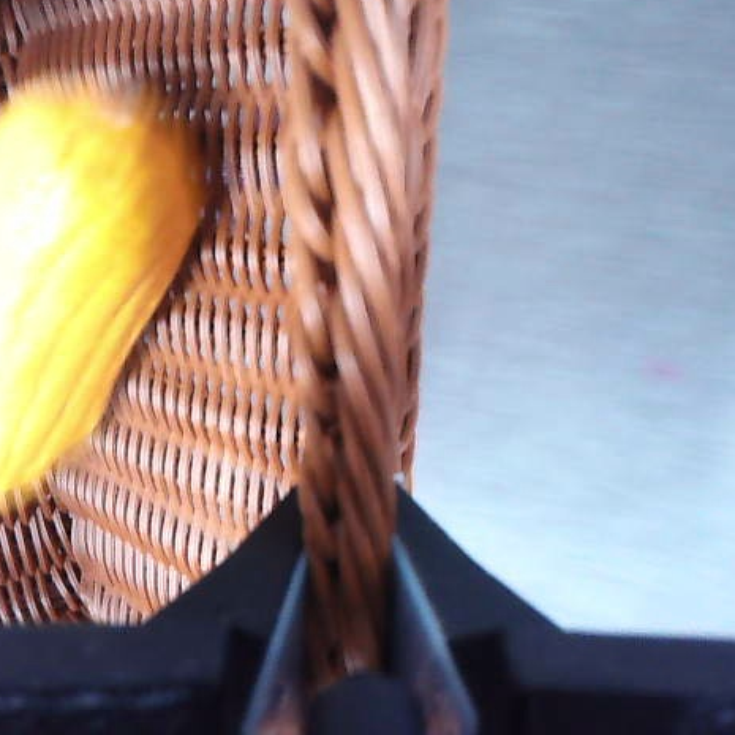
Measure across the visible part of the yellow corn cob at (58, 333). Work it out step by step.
Real size ≈ 11.0 cm
Edge pixels: (25, 490), (108, 96)
Apparent size = √((108 − 25)² + (490 − 96)²) = 403 px
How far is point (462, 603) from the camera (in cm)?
8.5
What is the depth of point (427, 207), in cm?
12.7
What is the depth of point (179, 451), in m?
0.202
